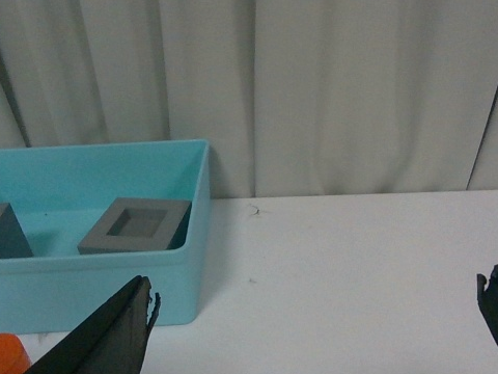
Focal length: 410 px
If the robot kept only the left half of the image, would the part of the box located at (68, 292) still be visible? yes
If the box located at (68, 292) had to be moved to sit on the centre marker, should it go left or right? right
